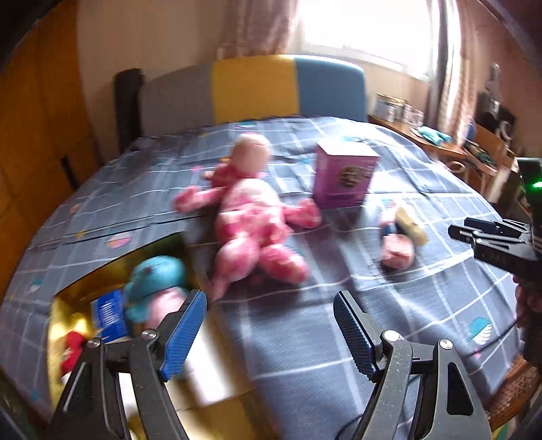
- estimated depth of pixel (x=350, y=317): 0.09 meters
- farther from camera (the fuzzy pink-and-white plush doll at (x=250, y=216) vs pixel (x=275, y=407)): The fuzzy pink-and-white plush doll at (x=250, y=216)
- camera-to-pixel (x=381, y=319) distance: 0.21 meters
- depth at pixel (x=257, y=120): 0.76 meters
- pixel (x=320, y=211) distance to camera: 0.38 meters
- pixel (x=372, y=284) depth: 0.26 meters
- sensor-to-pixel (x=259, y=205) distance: 0.26 meters
